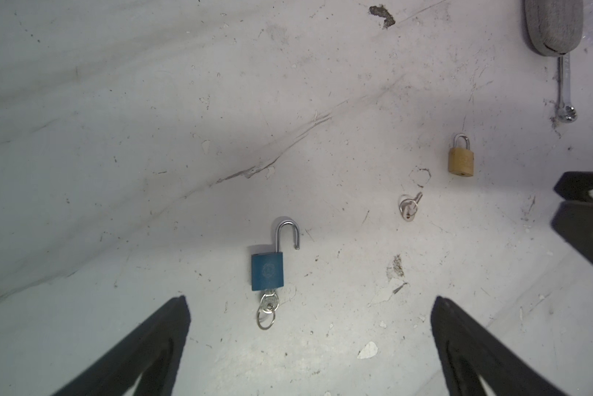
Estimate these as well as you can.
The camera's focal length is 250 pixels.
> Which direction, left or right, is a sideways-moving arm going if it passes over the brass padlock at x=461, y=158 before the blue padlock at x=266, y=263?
left
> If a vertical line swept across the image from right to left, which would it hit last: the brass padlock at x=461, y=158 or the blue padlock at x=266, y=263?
the blue padlock
